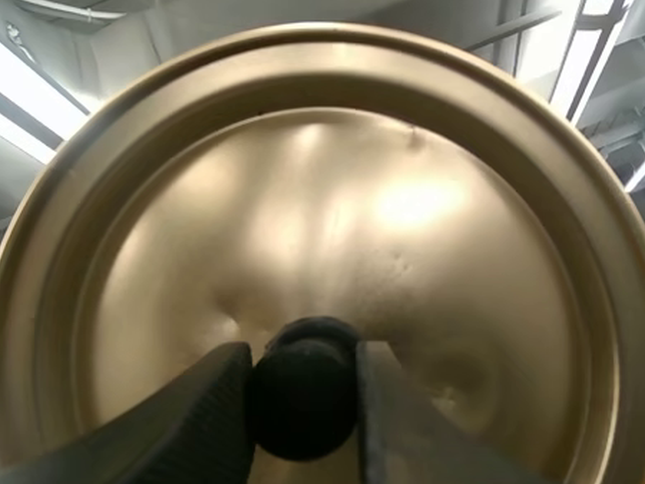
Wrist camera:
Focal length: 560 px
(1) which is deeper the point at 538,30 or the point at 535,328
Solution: point at 538,30
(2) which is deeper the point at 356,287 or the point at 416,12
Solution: point at 416,12
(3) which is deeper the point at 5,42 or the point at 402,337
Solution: point at 5,42
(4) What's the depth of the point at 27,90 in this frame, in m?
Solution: 1.55
